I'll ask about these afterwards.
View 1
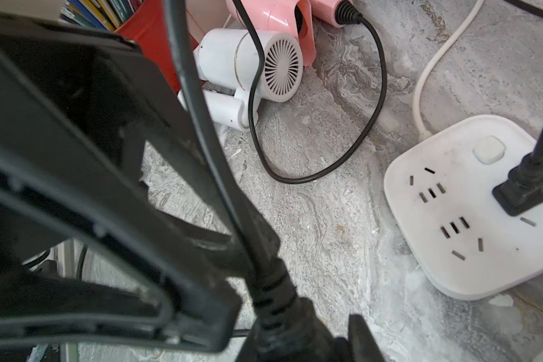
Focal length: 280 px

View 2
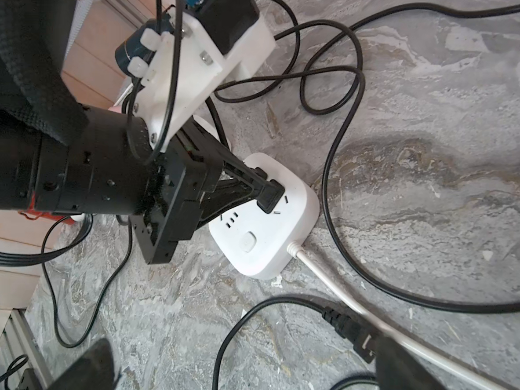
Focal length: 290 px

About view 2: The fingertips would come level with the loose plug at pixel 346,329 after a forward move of 8.1 cm.
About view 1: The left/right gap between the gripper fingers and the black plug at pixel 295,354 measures 0.4 cm to the left.
